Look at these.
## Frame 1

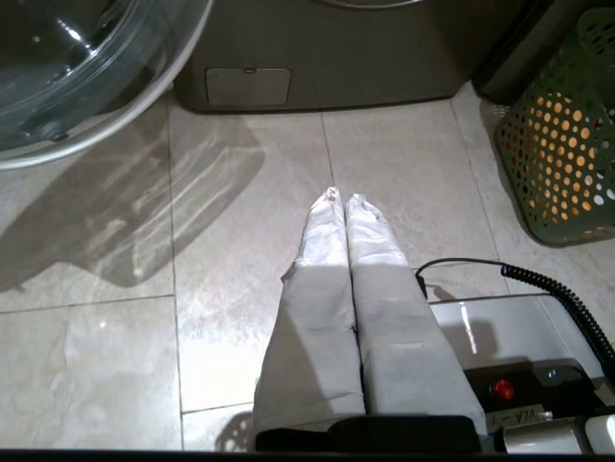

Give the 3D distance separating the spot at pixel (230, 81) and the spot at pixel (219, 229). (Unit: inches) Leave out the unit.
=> 10.7
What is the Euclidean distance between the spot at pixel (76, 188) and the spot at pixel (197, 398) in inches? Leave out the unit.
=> 17.1
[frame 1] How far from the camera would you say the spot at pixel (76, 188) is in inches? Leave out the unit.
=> 29.8
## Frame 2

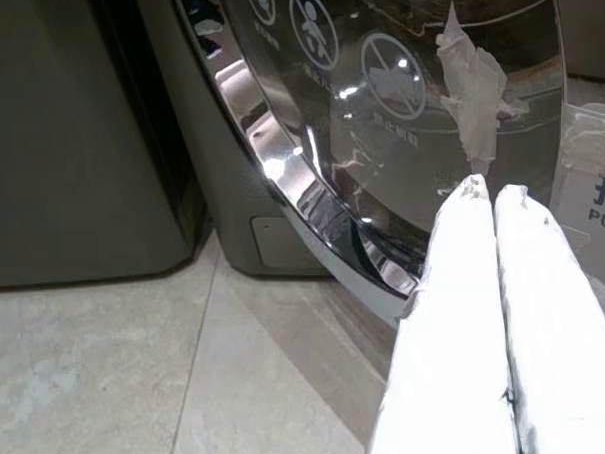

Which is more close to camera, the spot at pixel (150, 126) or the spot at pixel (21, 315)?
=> spot at pixel (150, 126)
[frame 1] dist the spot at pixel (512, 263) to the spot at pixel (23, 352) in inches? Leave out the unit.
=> 35.7
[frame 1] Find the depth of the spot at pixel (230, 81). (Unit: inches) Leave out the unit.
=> 30.0
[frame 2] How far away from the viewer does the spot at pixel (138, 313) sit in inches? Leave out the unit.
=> 37.9
